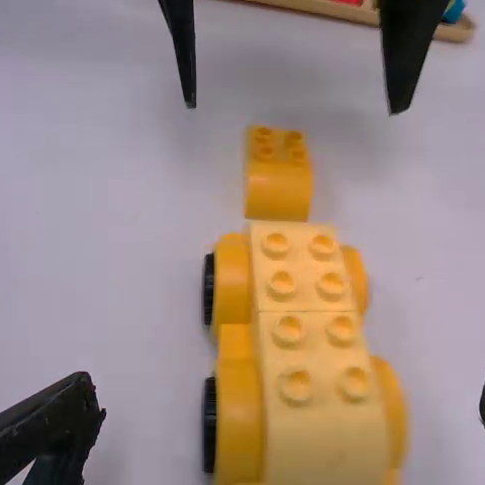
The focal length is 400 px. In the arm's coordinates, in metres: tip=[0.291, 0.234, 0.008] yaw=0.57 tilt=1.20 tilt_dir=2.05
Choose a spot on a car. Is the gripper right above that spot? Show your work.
Car: at (311, 395)
Where the gripper would land: (283, 404)
Gap right in the picture ≈ 0.007 m
Gap up in the picture ≈ 0.002 m
Picture right, in the arm's axes = (cos(yaw), sin(yaw)) = (cos(0.57), sin(0.57)) = (0.842, 0.540)
Picture up, in the arm's axes = (-sin(yaw), cos(yaw)) = (-0.540, 0.842)
Move = gap right * picture right + gap up * picture up = 0.007 * (0.842, 0.540) + 0.002 * (-0.540, 0.842) = (0.005, 0.005) m
Goal = tip + move = (0.291, 0.234) + (0.005, 0.005) = (0.296, 0.239) m
Distance to move = sqrt(0.005^2 + 0.005^2) = 0.007 m
Lined up (within 0.02 m)? 0.007 < 0.02, so yes
